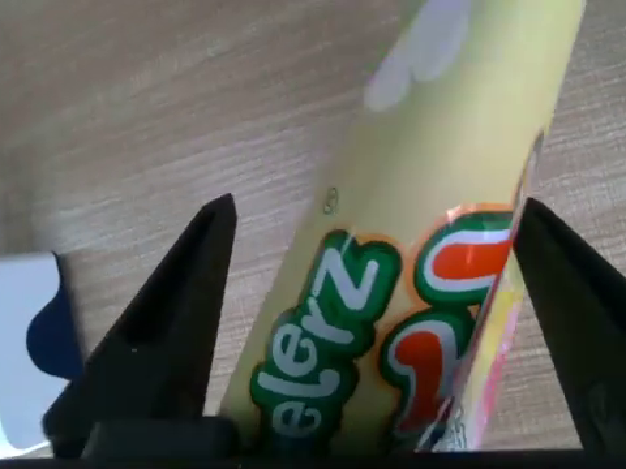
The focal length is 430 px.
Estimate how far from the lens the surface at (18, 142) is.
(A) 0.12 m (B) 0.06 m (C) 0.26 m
C
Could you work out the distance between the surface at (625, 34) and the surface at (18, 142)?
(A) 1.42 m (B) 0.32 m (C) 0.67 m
B
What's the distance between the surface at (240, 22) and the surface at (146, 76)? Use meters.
0.06 m
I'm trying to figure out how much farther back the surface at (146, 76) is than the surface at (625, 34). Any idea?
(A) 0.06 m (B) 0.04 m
A
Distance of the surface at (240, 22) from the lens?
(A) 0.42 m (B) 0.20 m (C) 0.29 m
B
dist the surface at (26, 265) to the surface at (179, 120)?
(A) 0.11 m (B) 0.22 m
A
